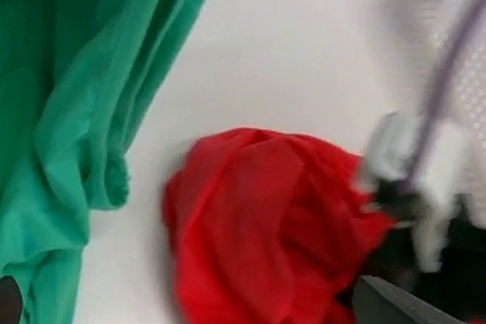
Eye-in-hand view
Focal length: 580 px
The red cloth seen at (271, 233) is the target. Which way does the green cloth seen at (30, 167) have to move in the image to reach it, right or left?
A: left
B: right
B
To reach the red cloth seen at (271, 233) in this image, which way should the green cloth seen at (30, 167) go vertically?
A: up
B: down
B
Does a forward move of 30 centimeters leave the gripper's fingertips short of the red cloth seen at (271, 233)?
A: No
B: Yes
A
